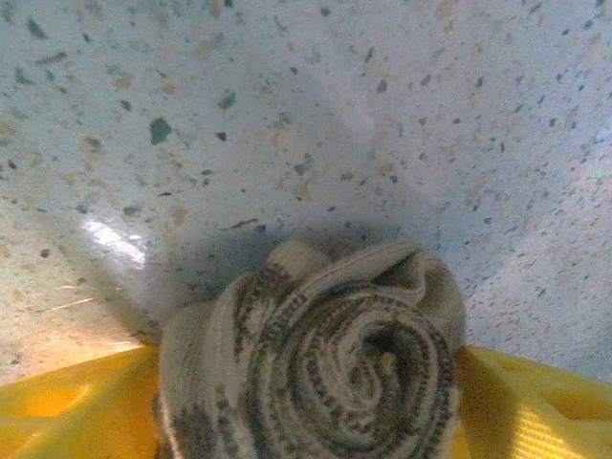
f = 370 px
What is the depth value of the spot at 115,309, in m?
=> Around 0.077 m.
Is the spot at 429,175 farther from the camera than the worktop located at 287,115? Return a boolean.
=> true
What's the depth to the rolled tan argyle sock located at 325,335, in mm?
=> It's about 74 mm away.
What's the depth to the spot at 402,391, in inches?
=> About 3.1 in from the camera.
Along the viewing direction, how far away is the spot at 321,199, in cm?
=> The depth is 8.0 cm.
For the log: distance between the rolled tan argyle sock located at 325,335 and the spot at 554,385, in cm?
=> Looks like 4.4 cm.
